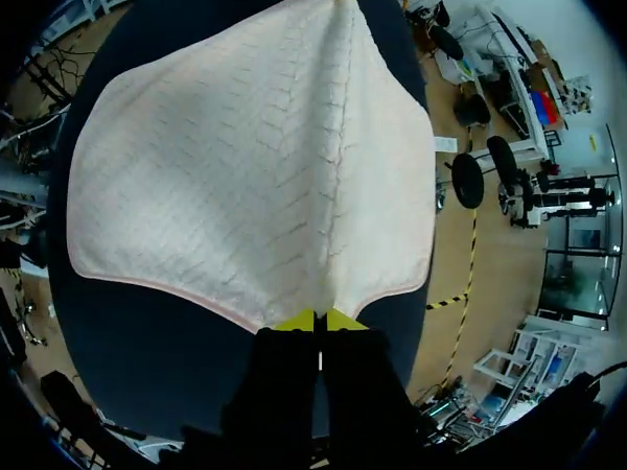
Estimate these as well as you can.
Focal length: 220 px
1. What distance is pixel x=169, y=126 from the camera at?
The z-distance from the camera to pixel x=169, y=126 is 17.7 centimeters.
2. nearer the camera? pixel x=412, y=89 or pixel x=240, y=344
Of the two, pixel x=412, y=89 and pixel x=240, y=344, the one nearest the camera is pixel x=240, y=344.
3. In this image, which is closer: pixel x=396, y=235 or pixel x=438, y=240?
Comparing how far pixel x=396, y=235 and pixel x=438, y=240 are from the camera, the nearer is pixel x=396, y=235.
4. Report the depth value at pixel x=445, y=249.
Pixel x=445, y=249 lies at roughly 129.8 centimeters from the camera.
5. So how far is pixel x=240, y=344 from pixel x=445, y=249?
Measured point to point, pixel x=240, y=344 and pixel x=445, y=249 are 143.6 centimeters apart.
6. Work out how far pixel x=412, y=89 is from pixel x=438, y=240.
Taking depth into account, pixel x=412, y=89 and pixel x=438, y=240 are 118.1 centimeters apart.
